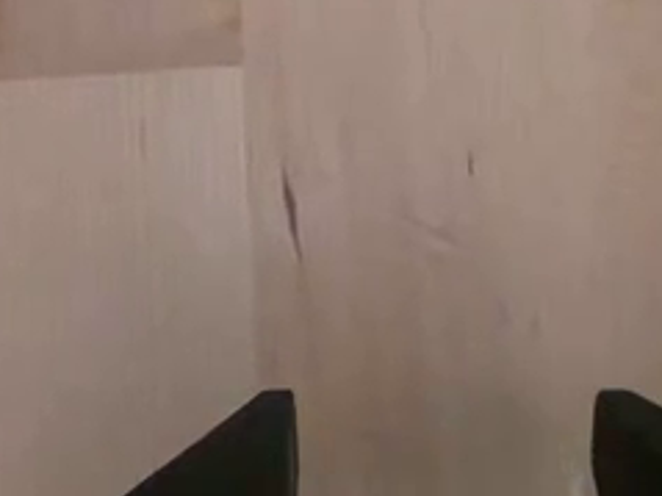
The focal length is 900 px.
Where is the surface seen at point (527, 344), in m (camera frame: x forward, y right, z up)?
(0.116, 0.026, -0.013)

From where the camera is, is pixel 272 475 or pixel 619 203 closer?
pixel 272 475

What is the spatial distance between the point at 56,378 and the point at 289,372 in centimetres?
3.0

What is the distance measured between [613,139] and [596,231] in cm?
1.2

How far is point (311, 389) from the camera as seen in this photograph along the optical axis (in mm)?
116

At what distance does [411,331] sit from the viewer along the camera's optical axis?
4.58 inches

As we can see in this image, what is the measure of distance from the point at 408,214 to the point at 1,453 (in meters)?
0.061

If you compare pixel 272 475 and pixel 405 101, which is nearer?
pixel 272 475

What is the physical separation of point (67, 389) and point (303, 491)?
0.109ft

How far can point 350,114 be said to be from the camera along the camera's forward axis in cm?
11.8

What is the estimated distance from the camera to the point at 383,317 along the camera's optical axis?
117 millimetres

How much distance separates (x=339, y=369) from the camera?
0.116 m

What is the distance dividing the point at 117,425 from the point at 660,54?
0.086 metres

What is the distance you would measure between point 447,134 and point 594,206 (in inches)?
0.84

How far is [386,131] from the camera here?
0.387 ft

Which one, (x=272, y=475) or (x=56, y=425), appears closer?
(x=272, y=475)

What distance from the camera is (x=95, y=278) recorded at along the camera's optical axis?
0.118 metres

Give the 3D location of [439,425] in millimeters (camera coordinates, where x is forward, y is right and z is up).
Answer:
(115, 14, -23)

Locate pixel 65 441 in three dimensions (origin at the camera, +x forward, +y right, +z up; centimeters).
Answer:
(11.7, -3.4, -2.5)

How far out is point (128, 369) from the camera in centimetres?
11.8

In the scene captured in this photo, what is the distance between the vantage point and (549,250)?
11.6 centimetres
